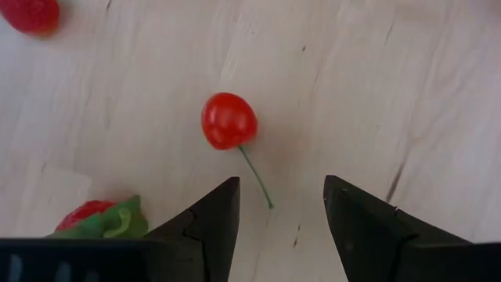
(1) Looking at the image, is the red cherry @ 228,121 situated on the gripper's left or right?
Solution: Left
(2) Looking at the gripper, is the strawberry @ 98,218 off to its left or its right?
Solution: Left
